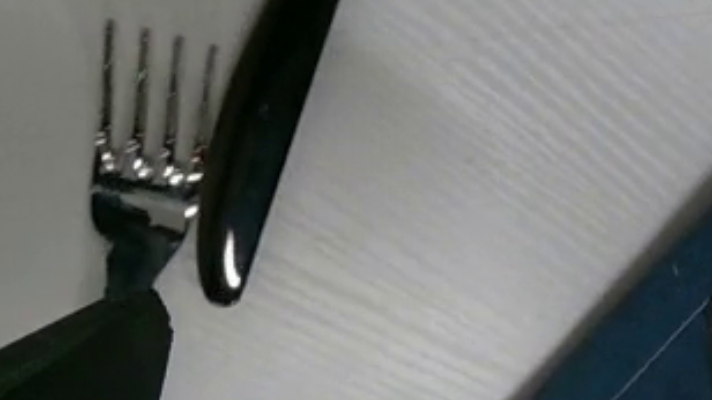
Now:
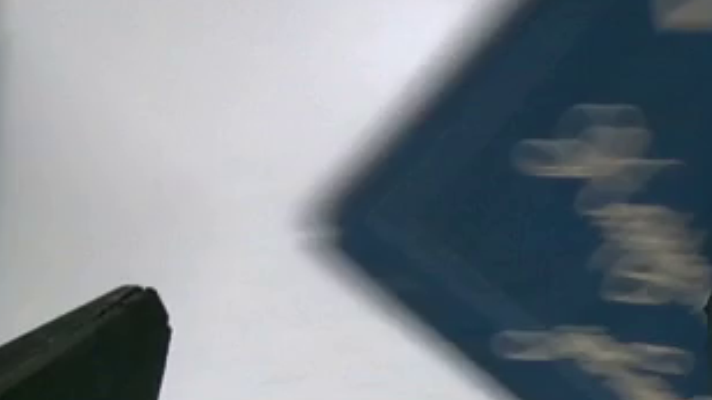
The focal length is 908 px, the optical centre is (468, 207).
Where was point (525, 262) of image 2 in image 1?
out of view
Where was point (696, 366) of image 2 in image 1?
out of view
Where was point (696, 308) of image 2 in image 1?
out of view
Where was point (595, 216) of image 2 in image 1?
out of view
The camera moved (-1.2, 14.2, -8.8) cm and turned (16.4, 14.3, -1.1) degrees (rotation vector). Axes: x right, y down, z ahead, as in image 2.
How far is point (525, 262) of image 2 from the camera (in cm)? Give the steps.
Same point in image 1: out of view, so can't triangulate
Estimated depth ≈ 33.9 cm
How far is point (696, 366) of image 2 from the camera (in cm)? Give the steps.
Same point in image 1: out of view, so can't triangulate
Estimated depth ≈ 37.8 cm
